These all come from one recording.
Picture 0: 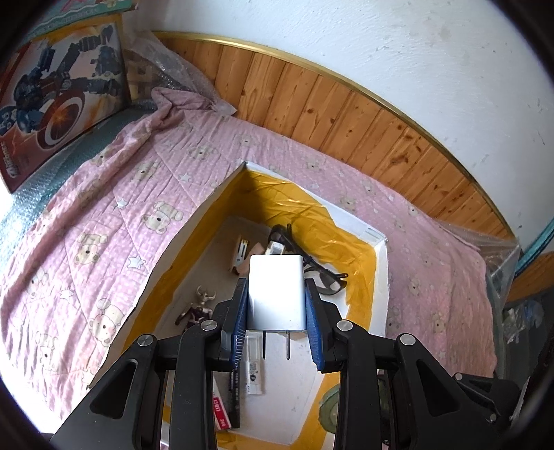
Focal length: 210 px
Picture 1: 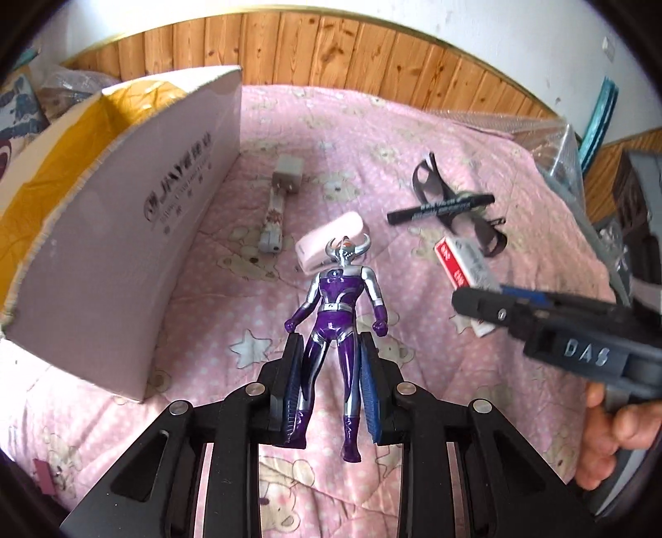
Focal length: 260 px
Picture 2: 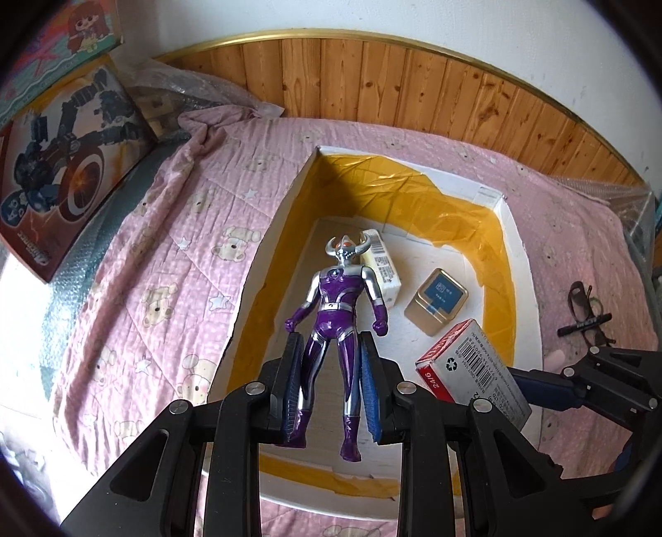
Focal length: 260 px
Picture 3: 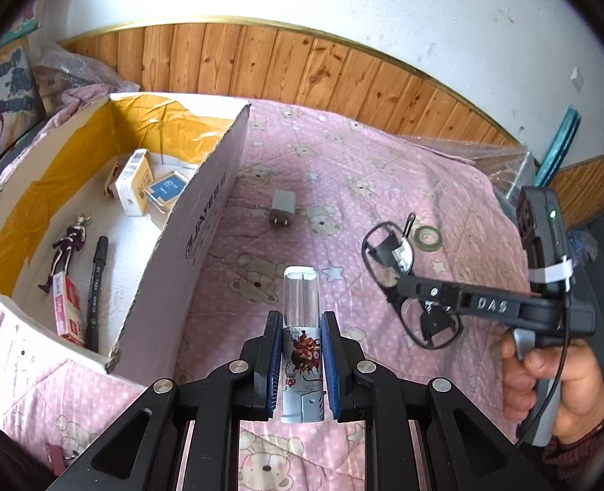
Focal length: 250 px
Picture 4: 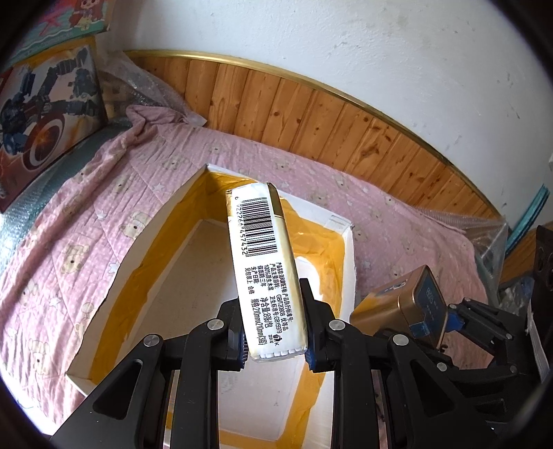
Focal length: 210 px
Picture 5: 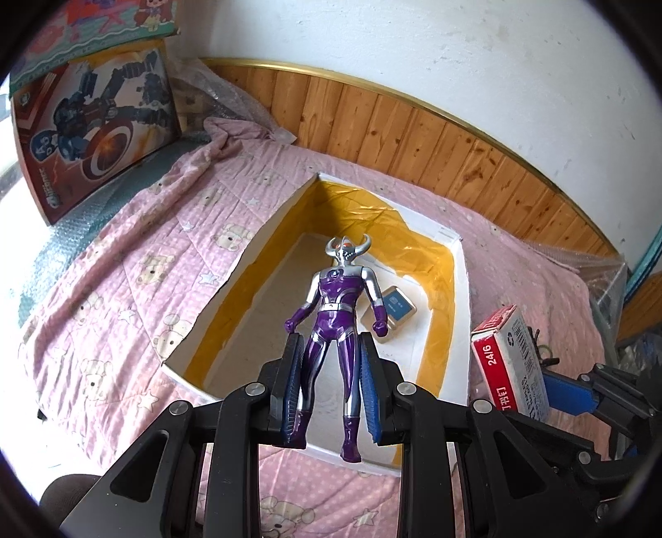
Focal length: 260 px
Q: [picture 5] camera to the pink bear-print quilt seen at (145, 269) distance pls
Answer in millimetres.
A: 306 millimetres
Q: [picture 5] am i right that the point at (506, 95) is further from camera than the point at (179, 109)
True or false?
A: false
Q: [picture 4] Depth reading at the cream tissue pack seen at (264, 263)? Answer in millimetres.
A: 82 millimetres
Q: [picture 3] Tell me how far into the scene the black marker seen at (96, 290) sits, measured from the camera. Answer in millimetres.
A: 183 millimetres
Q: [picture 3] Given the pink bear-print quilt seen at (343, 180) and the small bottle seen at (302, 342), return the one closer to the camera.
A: the small bottle
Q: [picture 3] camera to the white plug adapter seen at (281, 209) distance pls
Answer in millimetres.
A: 306 millimetres
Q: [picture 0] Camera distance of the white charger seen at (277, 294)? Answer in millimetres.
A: 106 millimetres
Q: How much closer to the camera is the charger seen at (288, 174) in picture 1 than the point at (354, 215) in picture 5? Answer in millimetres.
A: 117 millimetres
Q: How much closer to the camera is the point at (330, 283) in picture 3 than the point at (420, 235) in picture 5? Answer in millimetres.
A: 69 millimetres
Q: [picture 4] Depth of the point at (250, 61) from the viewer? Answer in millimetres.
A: 436 millimetres
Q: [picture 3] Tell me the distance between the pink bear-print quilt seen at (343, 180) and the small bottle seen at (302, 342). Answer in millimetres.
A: 357 millimetres
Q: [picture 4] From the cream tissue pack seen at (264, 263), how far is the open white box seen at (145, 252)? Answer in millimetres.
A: 182 millimetres
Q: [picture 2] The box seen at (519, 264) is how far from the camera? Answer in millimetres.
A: 191 millimetres
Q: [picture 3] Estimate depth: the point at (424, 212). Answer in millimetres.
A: 420 millimetres
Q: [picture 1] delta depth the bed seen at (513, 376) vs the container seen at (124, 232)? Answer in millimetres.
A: 74 millimetres
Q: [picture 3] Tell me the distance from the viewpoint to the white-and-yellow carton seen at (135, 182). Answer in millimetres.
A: 235 millimetres
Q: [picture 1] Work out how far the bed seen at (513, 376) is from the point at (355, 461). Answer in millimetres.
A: 177 millimetres
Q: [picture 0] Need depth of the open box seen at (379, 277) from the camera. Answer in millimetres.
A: 245 millimetres
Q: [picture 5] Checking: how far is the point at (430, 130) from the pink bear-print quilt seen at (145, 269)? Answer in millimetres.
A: 680 millimetres
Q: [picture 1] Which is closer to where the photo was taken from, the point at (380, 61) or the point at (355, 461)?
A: the point at (355, 461)
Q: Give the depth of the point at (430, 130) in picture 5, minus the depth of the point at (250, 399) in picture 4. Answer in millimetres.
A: 336 millimetres
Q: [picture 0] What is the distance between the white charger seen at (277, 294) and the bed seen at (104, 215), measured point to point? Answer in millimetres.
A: 335 millimetres
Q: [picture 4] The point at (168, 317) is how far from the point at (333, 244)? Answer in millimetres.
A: 260 millimetres
